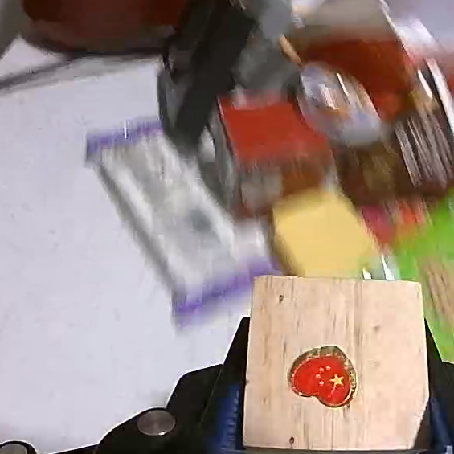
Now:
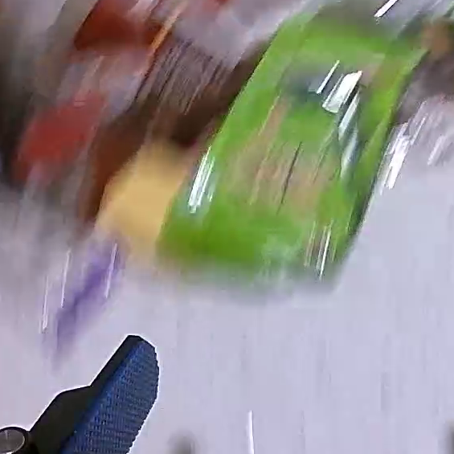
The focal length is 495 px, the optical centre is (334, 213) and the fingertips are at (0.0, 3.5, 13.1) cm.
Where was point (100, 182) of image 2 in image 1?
[280, 192]
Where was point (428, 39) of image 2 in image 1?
out of view
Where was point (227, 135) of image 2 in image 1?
[428, 231]
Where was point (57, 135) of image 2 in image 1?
[267, 125]
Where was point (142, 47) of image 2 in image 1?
[382, 96]
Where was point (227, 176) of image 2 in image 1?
[411, 268]
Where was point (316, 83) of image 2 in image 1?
out of view
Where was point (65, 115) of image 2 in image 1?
[282, 110]
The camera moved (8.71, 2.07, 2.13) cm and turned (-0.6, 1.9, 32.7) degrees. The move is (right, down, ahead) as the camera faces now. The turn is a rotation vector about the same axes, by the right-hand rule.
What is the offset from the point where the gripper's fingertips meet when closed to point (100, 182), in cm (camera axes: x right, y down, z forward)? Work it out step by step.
Match in image 1: (280, 192)
Lens distortion: too large to triangulate
Depth ≈ 23.7 cm
Right of the camera ≈ -12.2 cm
Down from the camera ≈ -1.6 cm
From the fingertips = (right, down, depth) - fingertips = (-12.2, -1.6, 23.7) - (0.0, 3.5, 13.1) = (-12.2, -5.1, 10.6) cm
Between the fingers? no
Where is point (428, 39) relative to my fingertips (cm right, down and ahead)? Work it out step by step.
Match in image 1: out of view, so can't triangulate
Depth ≈ 28.0 cm
Right of the camera ≈ 5.6 cm
Down from the camera ≈ -10.4 cm
From the fingertips = (right, down, depth) - fingertips = (5.6, -10.4, 28.0) - (0.0, 3.5, 13.1) = (5.6, -13.9, 14.9) cm
Between the fingers? no
